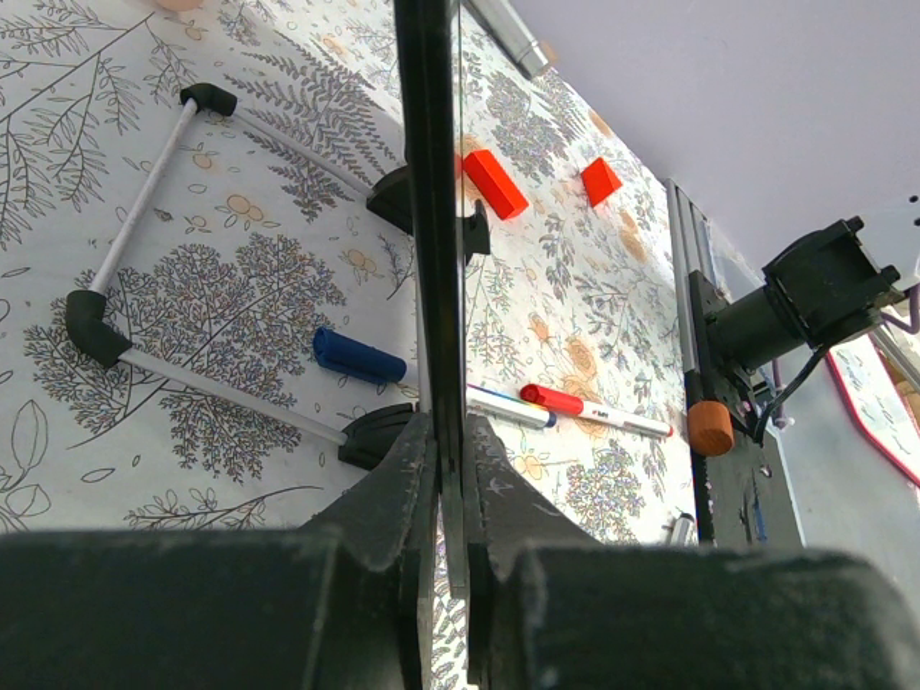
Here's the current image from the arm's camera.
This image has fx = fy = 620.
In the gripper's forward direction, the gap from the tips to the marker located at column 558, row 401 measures 11.6 cm.
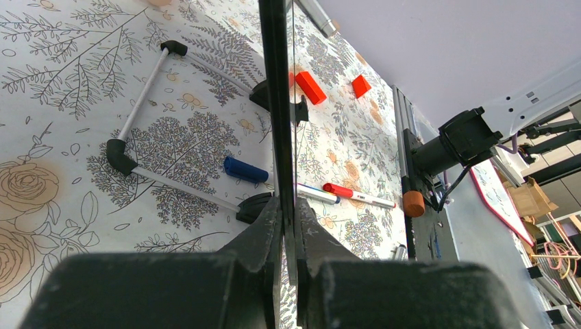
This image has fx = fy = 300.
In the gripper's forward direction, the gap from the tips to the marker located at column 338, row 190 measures 11.5 cm.
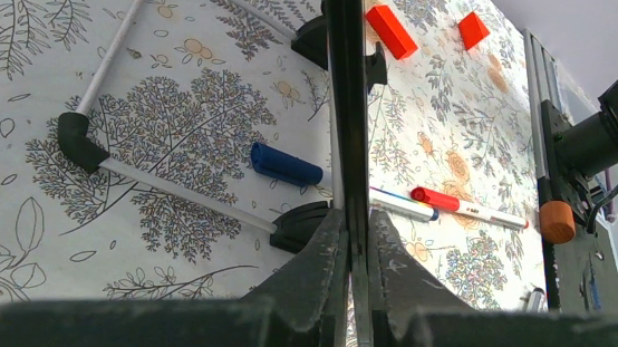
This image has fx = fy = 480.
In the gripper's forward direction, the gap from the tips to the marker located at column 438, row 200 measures 11.6 cm.
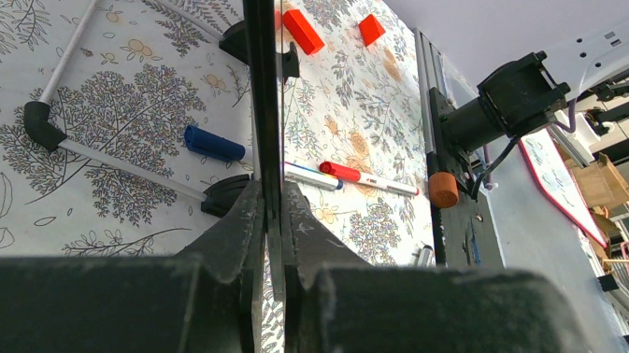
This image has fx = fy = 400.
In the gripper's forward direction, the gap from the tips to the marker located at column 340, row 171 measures 11.6 cm.
